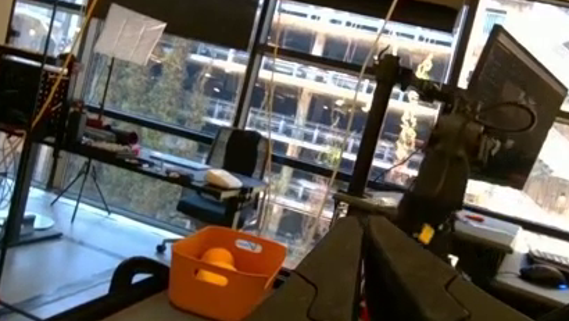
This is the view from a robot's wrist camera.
- Can you tell if the spot at pixel (179, 11) is more than 25 ft away from the camera? Yes or no?
- no
- Work out how far the spot at pixel (13, 259) is from the camera's viewpoint.
- 8.7 ft
- Distance from the spot at pixel (43, 217) to the spot at pixel (179, 11)?
- 6.0 ft
